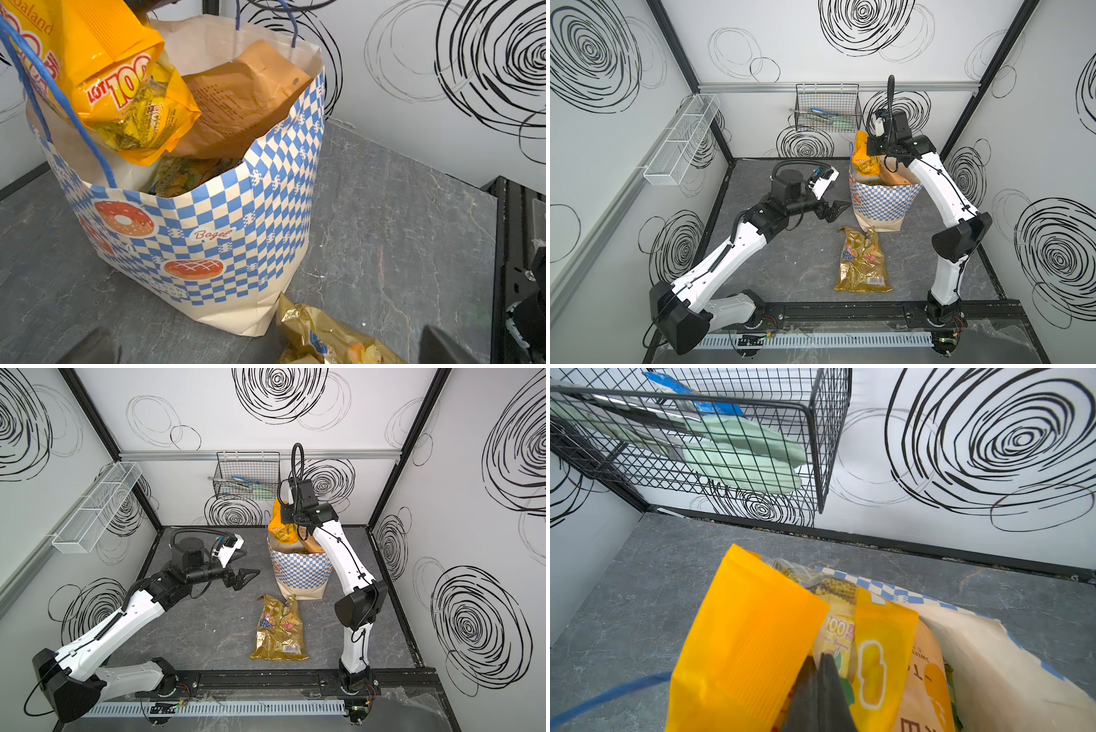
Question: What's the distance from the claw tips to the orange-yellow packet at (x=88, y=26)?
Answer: 6.8 inches

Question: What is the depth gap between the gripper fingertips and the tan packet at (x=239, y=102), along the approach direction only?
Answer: 9.3 inches

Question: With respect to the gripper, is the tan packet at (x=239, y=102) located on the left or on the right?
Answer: Left

